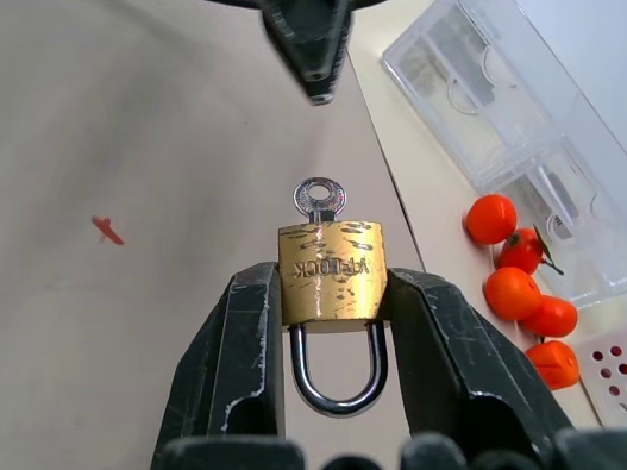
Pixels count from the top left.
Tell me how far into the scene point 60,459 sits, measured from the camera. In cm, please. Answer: ~13.8 centimeters
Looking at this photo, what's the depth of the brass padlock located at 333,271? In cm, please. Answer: ~9.8 centimeters
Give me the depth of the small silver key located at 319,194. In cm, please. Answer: ~11.5 centimeters
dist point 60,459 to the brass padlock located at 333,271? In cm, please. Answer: ~11.0 centimeters
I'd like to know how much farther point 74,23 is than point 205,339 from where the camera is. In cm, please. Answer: ~15.4 centimeters
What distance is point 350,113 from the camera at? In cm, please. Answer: ~36.2 centimeters
